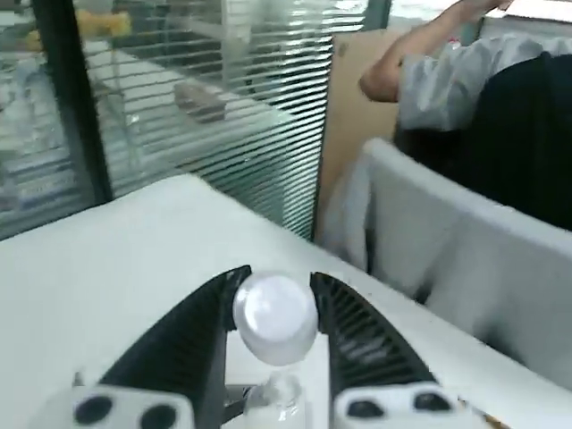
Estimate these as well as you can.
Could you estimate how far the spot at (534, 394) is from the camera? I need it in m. From the lens, the spot at (534, 394) is about 0.485 m away.
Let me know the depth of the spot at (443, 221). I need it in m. The camera's distance to the spot at (443, 221) comes out to 0.509 m.
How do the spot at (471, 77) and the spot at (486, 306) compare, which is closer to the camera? Weighing the spot at (471, 77) against the spot at (486, 306) for camera distance, the nearer is the spot at (486, 306).
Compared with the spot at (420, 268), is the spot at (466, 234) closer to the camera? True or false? true
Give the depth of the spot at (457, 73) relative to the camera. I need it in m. From the viewpoint of this photo, the spot at (457, 73) is 0.710 m away.
